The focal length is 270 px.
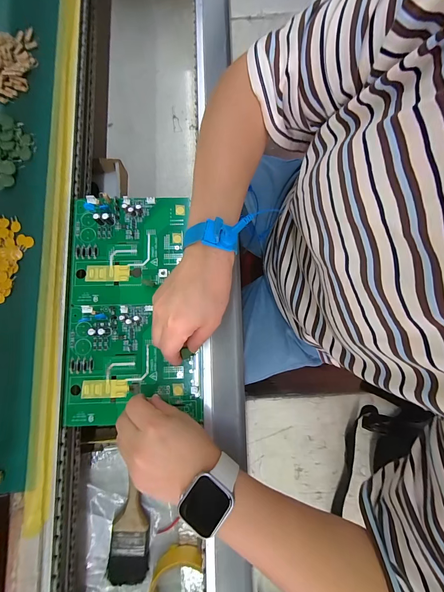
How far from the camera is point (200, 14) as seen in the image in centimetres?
39.0

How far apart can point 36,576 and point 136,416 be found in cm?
20.6

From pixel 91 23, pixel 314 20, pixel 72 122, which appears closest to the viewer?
pixel 314 20

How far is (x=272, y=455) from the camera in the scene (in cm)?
52.1

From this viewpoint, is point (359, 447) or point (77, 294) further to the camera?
point (359, 447)

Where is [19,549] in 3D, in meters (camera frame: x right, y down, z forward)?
(-0.211, 0.264, 0.283)

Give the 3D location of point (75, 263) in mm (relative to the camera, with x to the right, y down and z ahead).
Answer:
(-183, -41, 340)

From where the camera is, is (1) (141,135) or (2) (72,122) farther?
(1) (141,135)

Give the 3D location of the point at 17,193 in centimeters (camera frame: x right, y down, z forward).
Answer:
(-25.7, -12.9, 34.0)

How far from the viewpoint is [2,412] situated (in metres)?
0.312

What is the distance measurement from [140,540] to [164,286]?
1.137 ft

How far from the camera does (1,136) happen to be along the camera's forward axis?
0.339m

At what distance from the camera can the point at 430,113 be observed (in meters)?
0.182

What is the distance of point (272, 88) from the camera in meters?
0.259

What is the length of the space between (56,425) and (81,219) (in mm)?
248

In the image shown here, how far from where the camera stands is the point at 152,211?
35.2 centimetres

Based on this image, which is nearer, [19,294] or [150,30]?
[19,294]

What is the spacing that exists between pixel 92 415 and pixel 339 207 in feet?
1.132

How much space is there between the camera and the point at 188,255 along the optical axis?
0.264 m

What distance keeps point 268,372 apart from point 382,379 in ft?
0.885

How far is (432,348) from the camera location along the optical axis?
0.660 ft

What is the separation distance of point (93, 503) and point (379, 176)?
0.502 meters

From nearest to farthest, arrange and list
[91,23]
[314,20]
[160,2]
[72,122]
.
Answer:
1. [314,20]
2. [72,122]
3. [91,23]
4. [160,2]
